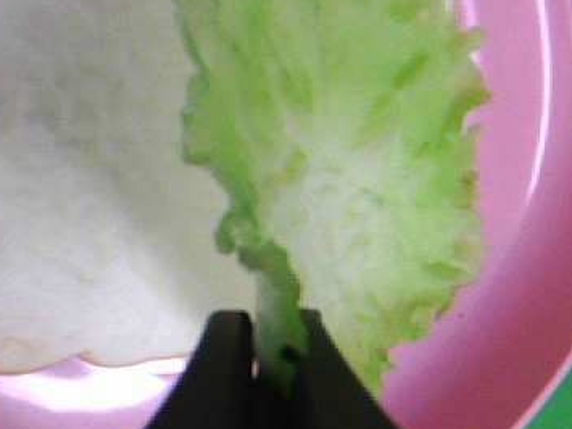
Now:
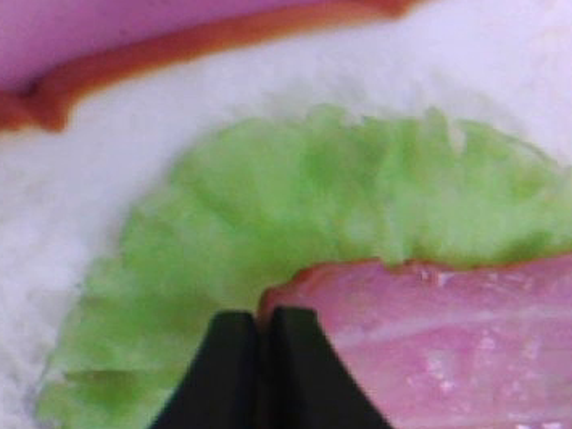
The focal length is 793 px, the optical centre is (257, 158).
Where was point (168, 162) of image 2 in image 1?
out of view
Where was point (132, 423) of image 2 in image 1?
[27, 226]
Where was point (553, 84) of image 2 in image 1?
out of view
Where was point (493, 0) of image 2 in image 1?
out of view
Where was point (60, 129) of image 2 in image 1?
out of view
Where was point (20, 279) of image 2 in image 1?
out of view
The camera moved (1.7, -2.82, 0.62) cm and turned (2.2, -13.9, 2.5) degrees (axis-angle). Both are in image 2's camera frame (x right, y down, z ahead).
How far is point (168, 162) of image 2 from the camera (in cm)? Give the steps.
Match in image 1: out of view, so can't triangulate
Depth ~ 13.7 cm
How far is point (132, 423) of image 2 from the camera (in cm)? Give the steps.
Match in image 1: (27, 226)
Lens distortion: small
Corrected for the turn = (27, 226) rotated by (-2.2, 13.9, -2.5) degrees = (229, 259)
Shift in y = 259 - 423 = -164 px
Pixels from centre = 259 - 158 = 101 px
Depth = (focal length * move down - pixels from centre * move ahead) / shift = (793 * (-2.82) - 101 * 0.62) / (-164) = (-2236.26 - 62.62) / (-164) = -2298.88 / (-164) = 14.0 cm
